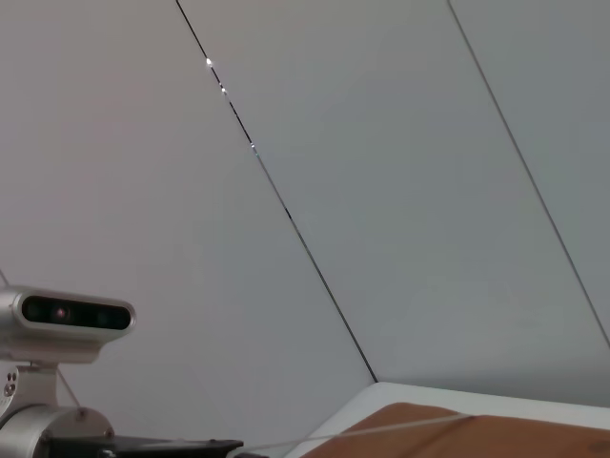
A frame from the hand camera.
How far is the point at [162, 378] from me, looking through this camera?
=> 0.855 m
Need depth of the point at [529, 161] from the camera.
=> 0.614 m
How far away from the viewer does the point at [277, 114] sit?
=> 0.891 m
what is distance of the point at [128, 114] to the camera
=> 0.886 m
